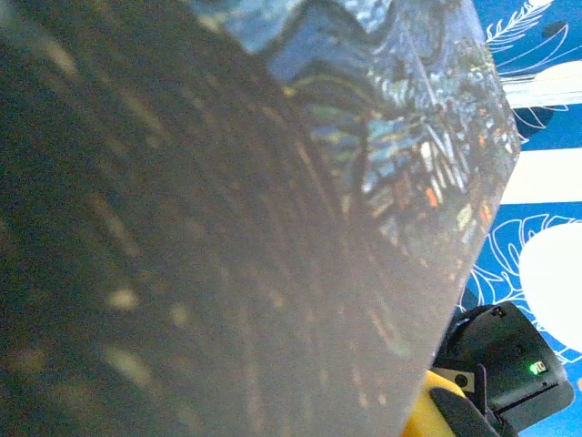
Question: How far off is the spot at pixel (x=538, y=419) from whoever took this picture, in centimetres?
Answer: 23.0

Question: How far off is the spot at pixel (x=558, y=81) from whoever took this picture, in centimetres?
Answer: 71.6

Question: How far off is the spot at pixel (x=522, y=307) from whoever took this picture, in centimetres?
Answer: 65.8

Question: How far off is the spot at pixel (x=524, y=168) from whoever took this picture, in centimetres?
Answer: 72.2

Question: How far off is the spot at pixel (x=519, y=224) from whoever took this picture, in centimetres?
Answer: 69.6

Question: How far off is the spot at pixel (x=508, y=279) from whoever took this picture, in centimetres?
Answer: 67.3

